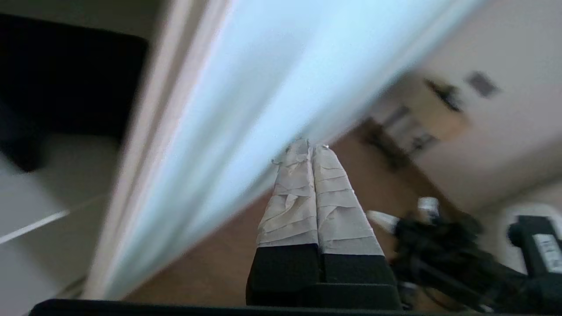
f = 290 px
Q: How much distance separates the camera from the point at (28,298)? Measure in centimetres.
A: 69.3cm
